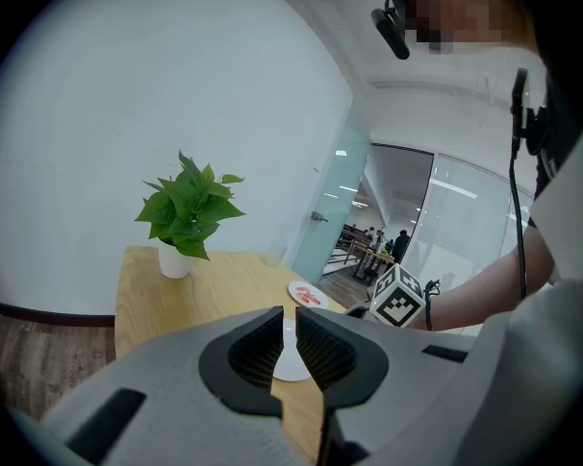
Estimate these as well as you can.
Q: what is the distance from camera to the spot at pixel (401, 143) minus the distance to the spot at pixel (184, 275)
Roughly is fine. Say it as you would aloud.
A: One hundred nineteen centimetres.
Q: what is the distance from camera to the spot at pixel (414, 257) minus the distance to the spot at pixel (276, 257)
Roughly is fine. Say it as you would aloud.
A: Eighty centimetres.
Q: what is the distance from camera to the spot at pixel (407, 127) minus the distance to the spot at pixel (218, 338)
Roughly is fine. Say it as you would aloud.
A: One hundred thirty-nine centimetres.
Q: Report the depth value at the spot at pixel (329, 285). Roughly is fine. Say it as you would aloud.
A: Two hundred forty-four centimetres.
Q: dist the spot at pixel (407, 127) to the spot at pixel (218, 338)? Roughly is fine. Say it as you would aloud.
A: Two hundred sixty-five centimetres.
